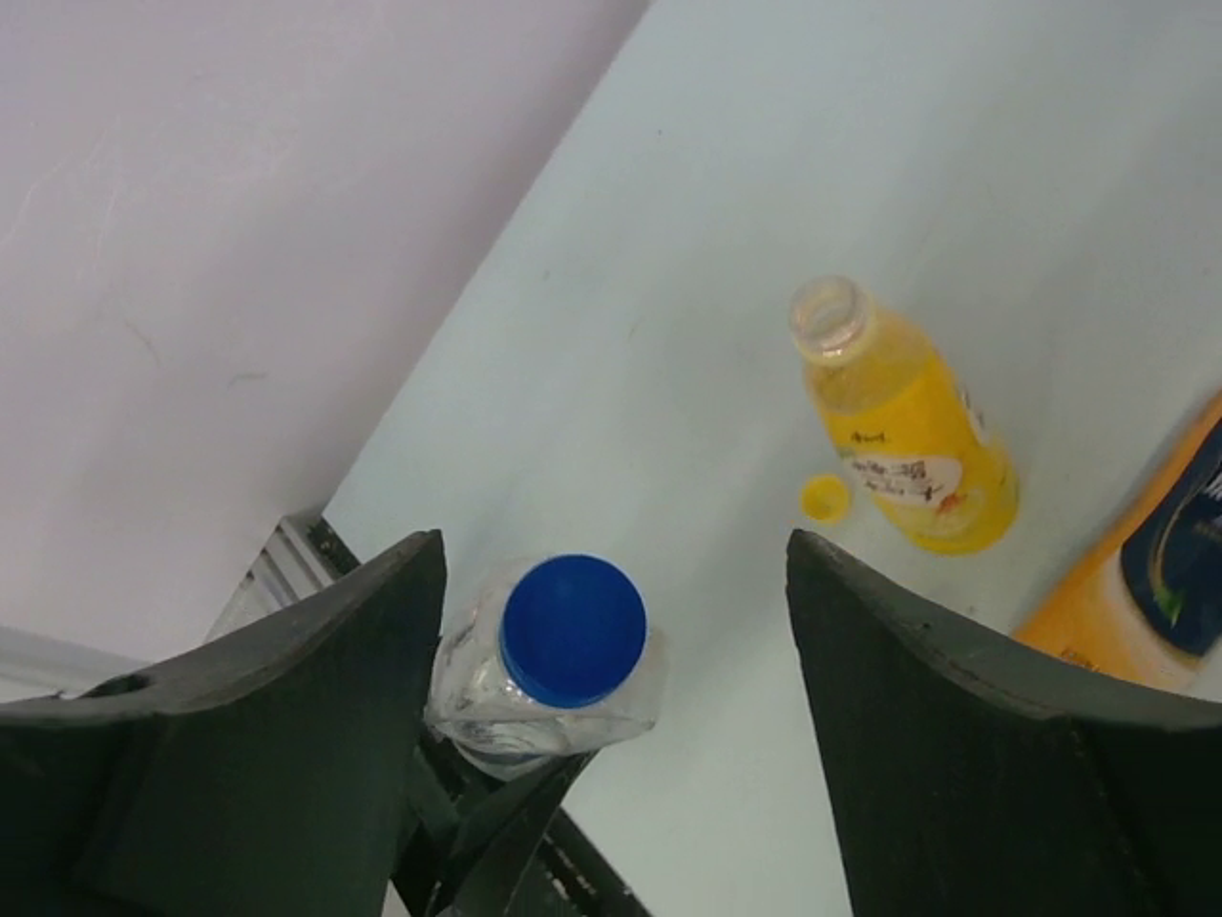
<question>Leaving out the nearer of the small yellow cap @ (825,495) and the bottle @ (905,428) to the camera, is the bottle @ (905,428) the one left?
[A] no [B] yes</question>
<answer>[A]</answer>
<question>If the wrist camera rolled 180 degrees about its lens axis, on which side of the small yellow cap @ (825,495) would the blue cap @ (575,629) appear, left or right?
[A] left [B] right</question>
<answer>[B]</answer>
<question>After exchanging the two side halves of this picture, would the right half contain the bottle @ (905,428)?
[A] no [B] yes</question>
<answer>[A]</answer>
